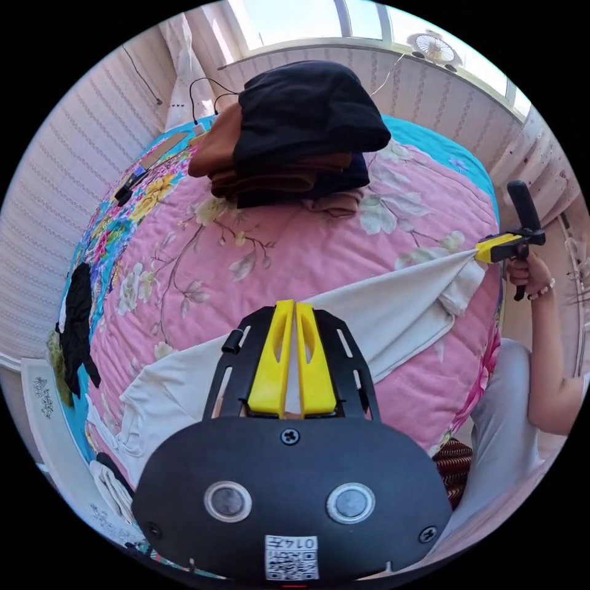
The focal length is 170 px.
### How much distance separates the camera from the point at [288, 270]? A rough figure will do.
about 26 centimeters

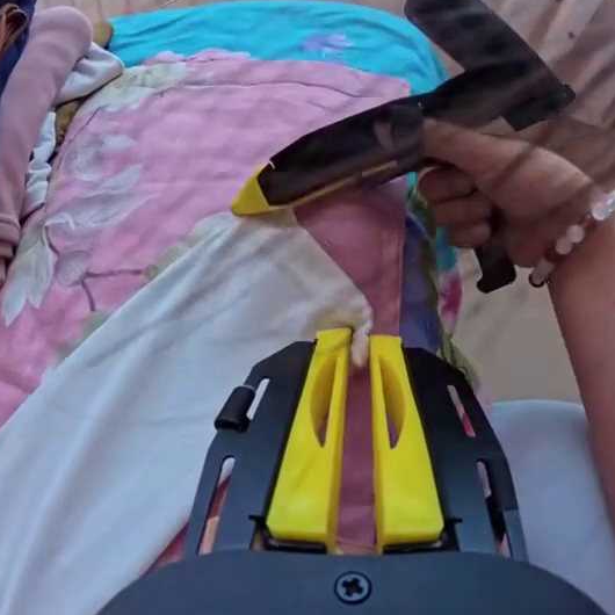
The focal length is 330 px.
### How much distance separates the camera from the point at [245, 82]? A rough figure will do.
about 32 centimeters

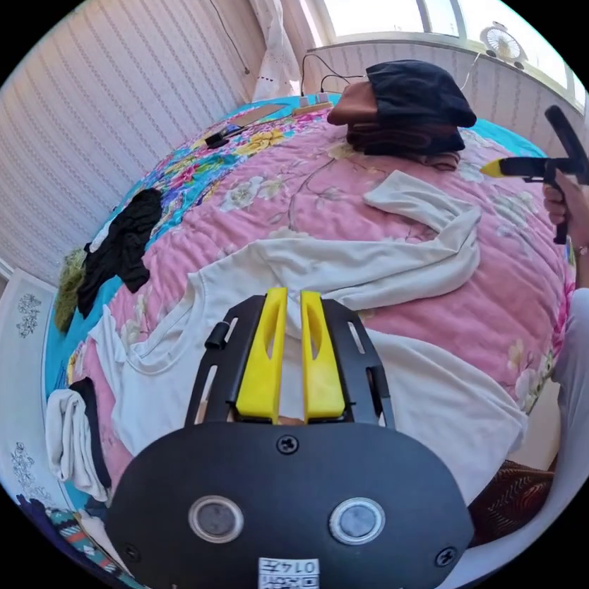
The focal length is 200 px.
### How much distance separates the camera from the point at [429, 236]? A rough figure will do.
about 27 centimeters

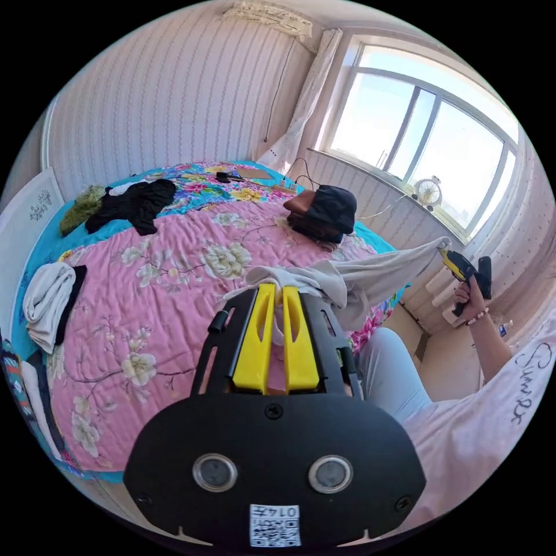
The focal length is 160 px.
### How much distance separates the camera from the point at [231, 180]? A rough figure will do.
about 112 centimeters

